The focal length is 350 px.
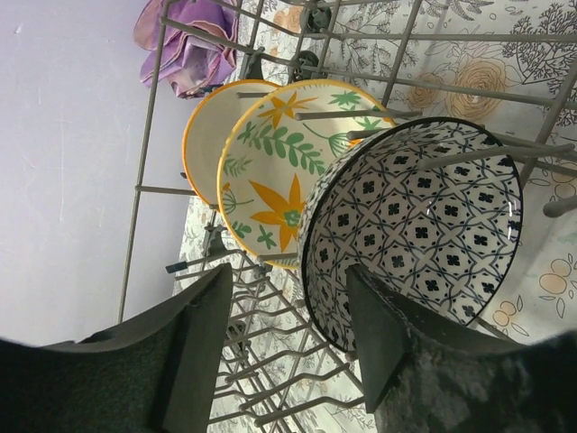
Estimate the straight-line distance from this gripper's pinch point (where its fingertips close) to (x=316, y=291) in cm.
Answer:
2.3

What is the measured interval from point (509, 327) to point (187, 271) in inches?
23.59

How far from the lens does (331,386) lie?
0.339 m

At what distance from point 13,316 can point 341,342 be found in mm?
784

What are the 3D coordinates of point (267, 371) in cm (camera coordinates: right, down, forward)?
(-3.0, 18.7, 43.6)

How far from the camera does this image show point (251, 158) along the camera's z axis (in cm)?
23.6

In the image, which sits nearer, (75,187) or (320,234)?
(320,234)

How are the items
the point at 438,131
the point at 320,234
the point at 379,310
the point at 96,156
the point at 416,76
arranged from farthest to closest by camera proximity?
the point at 96,156
the point at 416,76
the point at 320,234
the point at 438,131
the point at 379,310

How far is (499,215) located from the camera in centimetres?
17.3

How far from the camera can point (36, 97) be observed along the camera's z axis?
1.802 ft

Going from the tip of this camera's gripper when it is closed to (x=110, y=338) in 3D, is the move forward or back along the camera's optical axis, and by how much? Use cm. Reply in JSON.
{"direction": "back", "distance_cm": 8.3}

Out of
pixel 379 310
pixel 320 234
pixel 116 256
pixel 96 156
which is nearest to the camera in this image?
pixel 379 310

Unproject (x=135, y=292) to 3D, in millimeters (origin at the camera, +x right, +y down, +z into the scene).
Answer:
(-354, 163, 796)

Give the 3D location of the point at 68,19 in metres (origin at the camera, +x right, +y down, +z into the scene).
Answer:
(-0.337, -0.303, 0.525)

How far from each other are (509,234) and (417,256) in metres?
0.049

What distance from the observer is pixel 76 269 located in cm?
70.5

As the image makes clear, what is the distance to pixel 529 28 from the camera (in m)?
0.207

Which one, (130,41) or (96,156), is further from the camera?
(96,156)

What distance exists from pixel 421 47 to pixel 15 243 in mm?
719

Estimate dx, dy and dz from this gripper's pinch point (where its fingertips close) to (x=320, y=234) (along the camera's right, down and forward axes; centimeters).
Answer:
(1.5, -1.1, 3.1)

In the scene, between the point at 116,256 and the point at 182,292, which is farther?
the point at 116,256

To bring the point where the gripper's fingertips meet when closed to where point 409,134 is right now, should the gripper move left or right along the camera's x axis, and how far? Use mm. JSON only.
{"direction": "right", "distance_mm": 51}

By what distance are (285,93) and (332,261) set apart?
97mm

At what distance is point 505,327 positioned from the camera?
0.695 ft

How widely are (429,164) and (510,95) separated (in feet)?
0.223

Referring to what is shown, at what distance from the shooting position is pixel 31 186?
600mm

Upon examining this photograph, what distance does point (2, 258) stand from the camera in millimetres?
629
